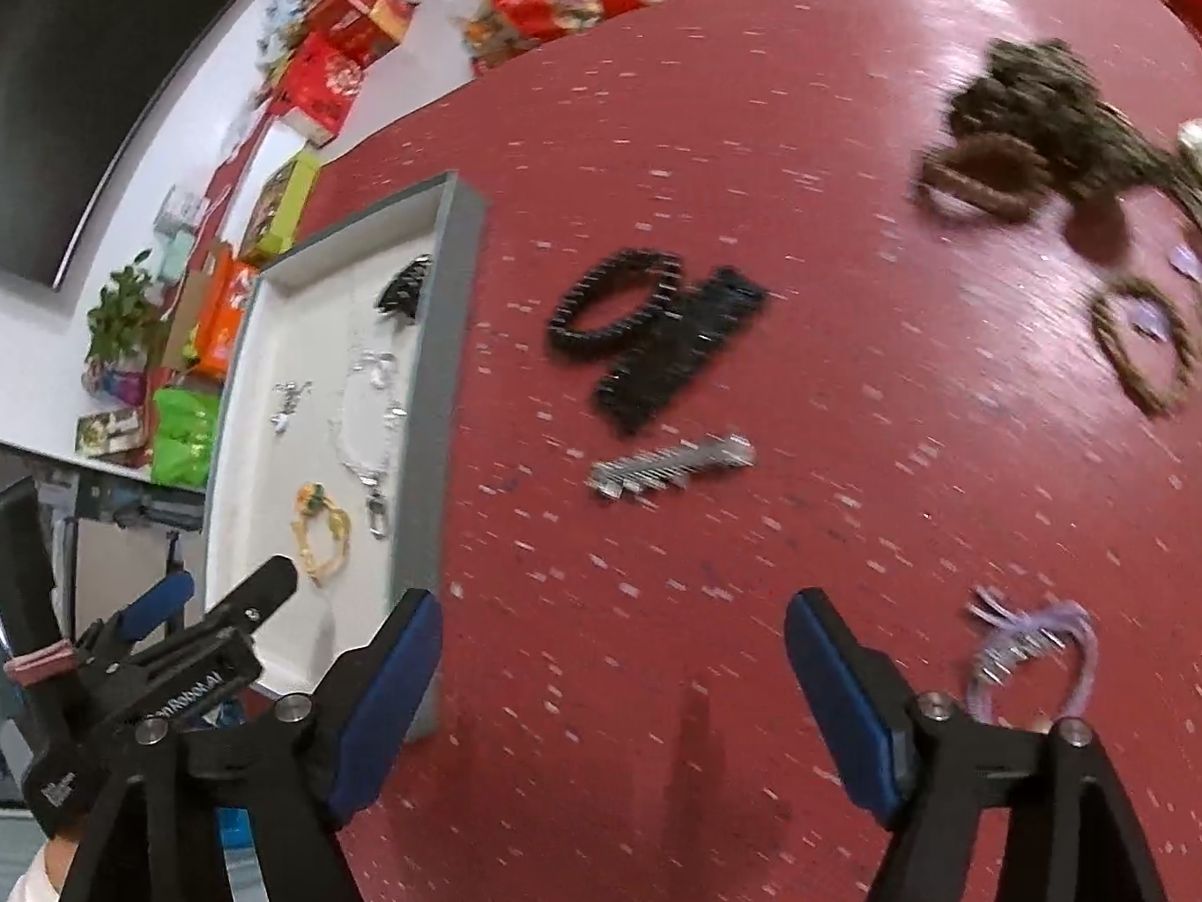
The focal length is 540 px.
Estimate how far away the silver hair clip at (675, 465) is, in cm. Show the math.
True span ≈ 6.6 cm
Endpoints: (589, 487), (752, 447)
Apparent span = sqrt((752 - 589)^2 + (487 - 447)^2) = 168 px
Depth = focal length * true span / apparent span = 540 * 6.6 / 168 = 21.2 cm
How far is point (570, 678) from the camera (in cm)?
20.6
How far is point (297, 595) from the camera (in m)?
0.284
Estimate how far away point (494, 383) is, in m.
0.254
